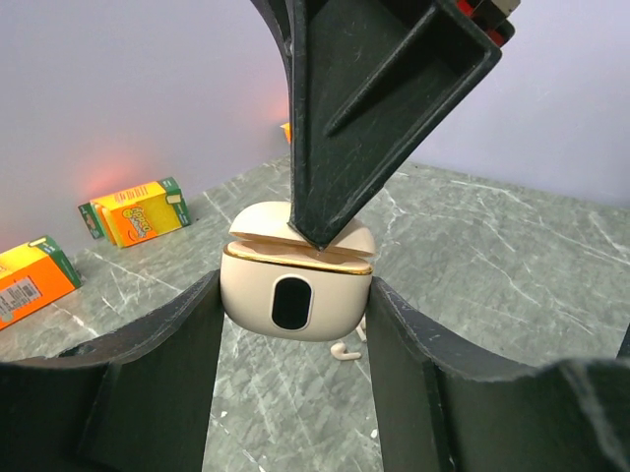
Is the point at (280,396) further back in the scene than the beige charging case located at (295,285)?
Yes
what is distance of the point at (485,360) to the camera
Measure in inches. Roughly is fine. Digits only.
3
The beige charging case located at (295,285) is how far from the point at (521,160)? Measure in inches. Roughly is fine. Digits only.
27
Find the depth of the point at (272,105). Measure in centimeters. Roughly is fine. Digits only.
85
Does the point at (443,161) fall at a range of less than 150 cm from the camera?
Yes
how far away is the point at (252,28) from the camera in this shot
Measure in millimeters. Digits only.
745
